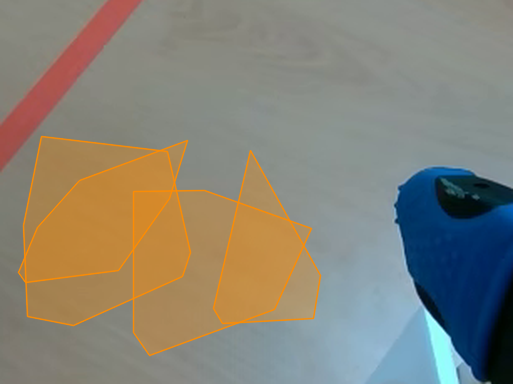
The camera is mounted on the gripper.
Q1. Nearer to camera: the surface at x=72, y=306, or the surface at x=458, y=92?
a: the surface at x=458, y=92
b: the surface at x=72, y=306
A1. b

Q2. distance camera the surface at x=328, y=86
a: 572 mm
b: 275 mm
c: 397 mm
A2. c

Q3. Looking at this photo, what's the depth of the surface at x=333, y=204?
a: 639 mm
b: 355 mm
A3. b

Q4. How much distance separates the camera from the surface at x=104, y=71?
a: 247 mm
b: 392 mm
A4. b

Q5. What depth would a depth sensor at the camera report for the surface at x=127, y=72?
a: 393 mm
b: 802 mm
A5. a

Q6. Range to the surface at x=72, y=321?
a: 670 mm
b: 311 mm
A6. b

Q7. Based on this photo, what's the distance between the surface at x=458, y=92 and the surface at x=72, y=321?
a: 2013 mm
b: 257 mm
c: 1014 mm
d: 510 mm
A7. b

